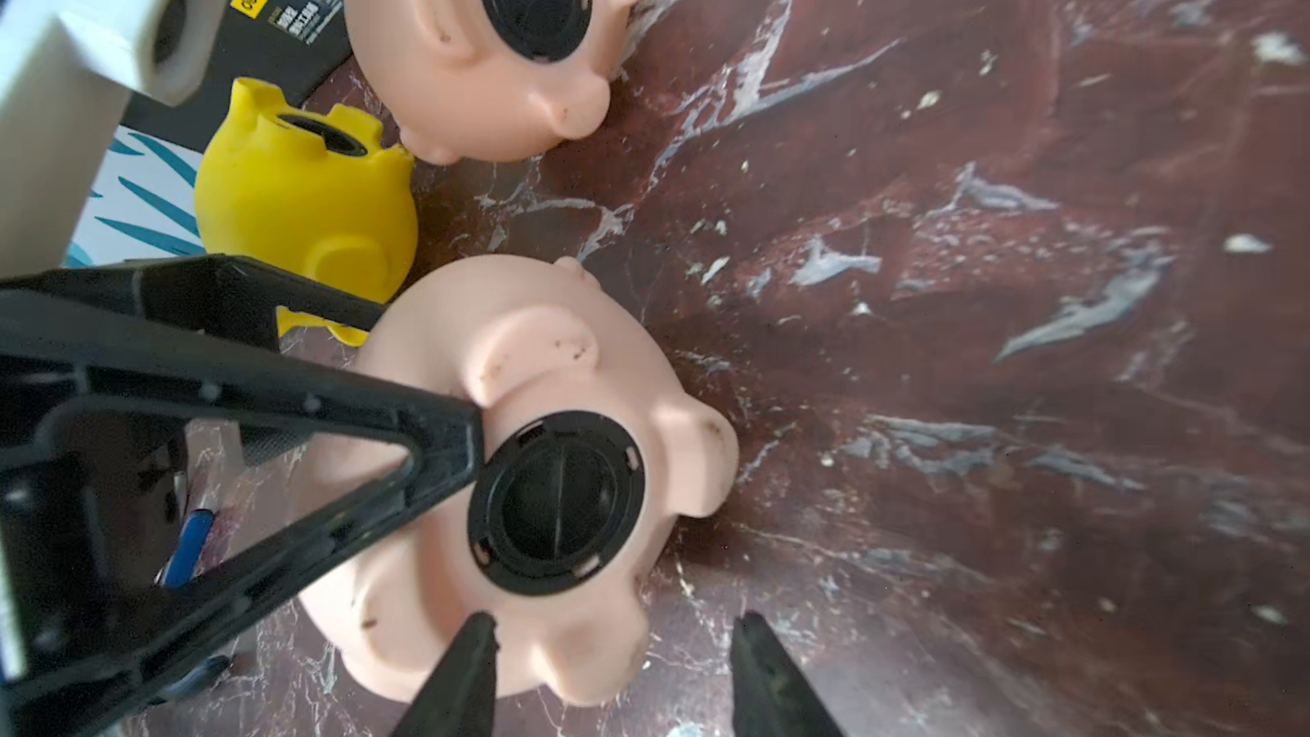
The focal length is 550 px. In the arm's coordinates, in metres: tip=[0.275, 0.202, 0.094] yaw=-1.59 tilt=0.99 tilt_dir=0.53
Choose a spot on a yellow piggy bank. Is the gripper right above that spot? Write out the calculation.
Yellow piggy bank: pixel (312, 209)
Going straight down, the gripper lands at: (793, 598)
Gap right in the picture ≈ -0.184 m
Gap up in the picture ≈ 0.146 m
Picture right, in the arm's axes = (cos(yaw), sin(yaw)) = (cos(-1.59), sin(-1.59)) = (-0.019, -1.000)
Picture up, in the arm's axes = (-sin(yaw), cos(yaw)) = (1.000, -0.019)
Move = gap right × picture right + gap up × picture up = -0.184 × (-0.019, -1.000) + 0.146 × (1.000, -0.019) = (0.149, 0.181) m
Goal = tip + move = (0.275, 0.202) + (0.149, 0.181) = (0.424, 0.383) m
Length of the move = √(0.149² + 0.181²) = 0.234 m
Lined up (within 0.02 m)? 0.234 ≥ 0.02, so no
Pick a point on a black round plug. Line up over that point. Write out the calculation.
Black round plug: pixel (555, 503)
Going straight down, the gripper lands at: (793, 598)
Gap right in the picture ≈ -0.028 m
Gap up in the picture ≈ 0.022 m
Picture right, in the arm's axes = (cos(yaw), sin(yaw)) = (cos(-1.59), sin(-1.59)) = (-0.019, -1.000)
Picture up, in the arm's axes = (-sin(yaw), cos(yaw)) = (1.000, -0.019)
Move = gap right × picture right + gap up × picture up = -0.028 × (-0.019, -1.000) + 0.022 × (1.000, -0.019) = (0.023, 0.028) m
Goal = tip + move = (0.275, 0.202) + (0.023, 0.028) = (0.298, 0.230) m
Length of the move = √(0.023² + 0.028²) = 0.036 m
Lined up to begin with (within 0.02 m)? 0.036 ≥ 0.02, so no
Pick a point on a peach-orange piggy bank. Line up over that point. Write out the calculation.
Peach-orange piggy bank: pixel (500, 4)
Going straight down, the gripper lands at: (793, 598)
Gap right in the picture ≈ -0.051 m
Gap up in the picture ≈ 0.170 m
Picture right, in the arm's axes = (cos(yaw), sin(yaw)) = (cos(-1.59), sin(-1.59)) = (-0.019, -1.000)
Picture up, in the arm's axes = (-sin(yaw), cos(yaw)) = (1.000, -0.019)
Move = gap right × picture right + gap up × picture up = -0.051 × (-0.019, -1.000) + 0.170 × (1.000, -0.019) = (0.171, 0.048) m
Goal = tip + move = (0.275, 0.202) + (0.171, 0.048) = (0.446, 0.250) m
Length of the move = √(0.171² + 0.048²) = 0.178 m
Lined up to begin with (within 0.02 m)? 0.178 ≥ 0.02, so no
